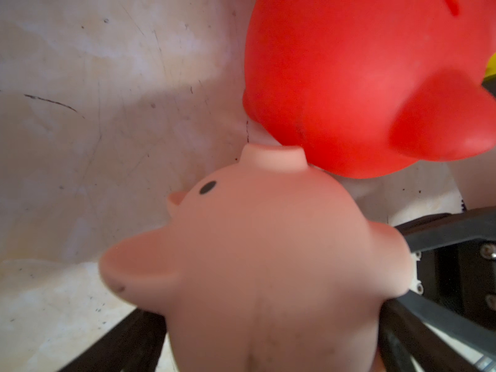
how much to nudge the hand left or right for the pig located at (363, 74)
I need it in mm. right by 33
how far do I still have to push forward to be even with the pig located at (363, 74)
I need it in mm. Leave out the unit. 18
